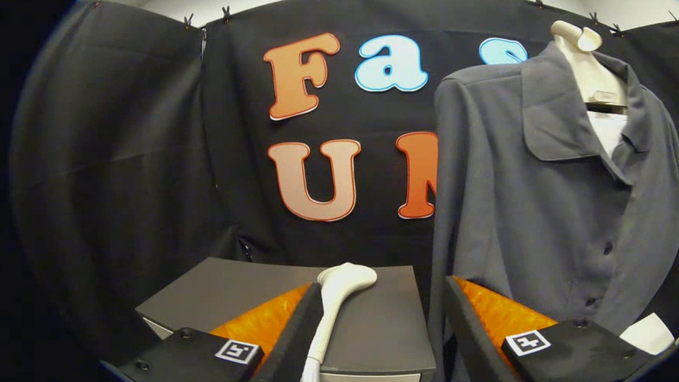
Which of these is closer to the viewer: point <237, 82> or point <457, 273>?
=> Point <457, 273> is the nearer one.
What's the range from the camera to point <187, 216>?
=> Depth: 34.9 in.
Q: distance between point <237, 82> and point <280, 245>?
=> Looks like 32.6 in.
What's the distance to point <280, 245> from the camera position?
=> Close to 44.1 in.
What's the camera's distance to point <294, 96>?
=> It's 34.7 in away.
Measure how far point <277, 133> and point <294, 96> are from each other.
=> approx 6.7 in
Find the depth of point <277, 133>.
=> 36.7 in or so.
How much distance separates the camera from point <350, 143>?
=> I'd say 34.5 in.
